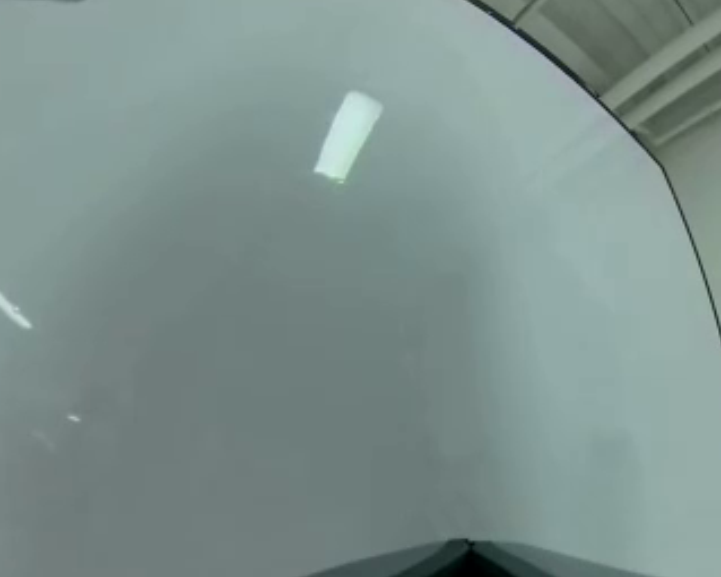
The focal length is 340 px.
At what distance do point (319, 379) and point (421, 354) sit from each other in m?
0.054

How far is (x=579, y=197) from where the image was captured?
1.082ft

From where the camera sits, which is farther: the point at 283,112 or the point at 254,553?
the point at 283,112

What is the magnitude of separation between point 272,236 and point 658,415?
36.3cm

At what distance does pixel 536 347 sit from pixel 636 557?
7.77 inches

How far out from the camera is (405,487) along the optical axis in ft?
0.443

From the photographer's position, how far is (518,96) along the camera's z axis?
374 millimetres

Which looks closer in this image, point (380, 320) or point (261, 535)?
point (261, 535)

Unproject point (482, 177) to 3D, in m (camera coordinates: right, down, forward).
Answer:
(0.091, -0.091, 0.261)

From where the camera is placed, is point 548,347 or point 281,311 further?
point 548,347

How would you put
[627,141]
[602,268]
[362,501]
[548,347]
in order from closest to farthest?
[362,501]
[548,347]
[602,268]
[627,141]

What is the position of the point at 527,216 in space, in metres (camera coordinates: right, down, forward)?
(0.133, -0.066, 0.266)

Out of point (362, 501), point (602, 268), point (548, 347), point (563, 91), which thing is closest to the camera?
point (362, 501)

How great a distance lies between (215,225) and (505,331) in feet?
0.551

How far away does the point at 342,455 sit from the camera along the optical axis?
134 millimetres

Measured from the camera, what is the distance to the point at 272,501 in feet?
0.388

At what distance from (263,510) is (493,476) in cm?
11.5

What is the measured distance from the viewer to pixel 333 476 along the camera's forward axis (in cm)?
12.9

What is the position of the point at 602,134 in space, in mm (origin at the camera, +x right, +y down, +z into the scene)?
(382, -290, 487)

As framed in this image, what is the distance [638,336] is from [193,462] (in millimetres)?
377

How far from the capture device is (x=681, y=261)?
444mm

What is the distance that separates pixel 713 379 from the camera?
1.106 feet

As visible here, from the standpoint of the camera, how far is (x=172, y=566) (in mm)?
96
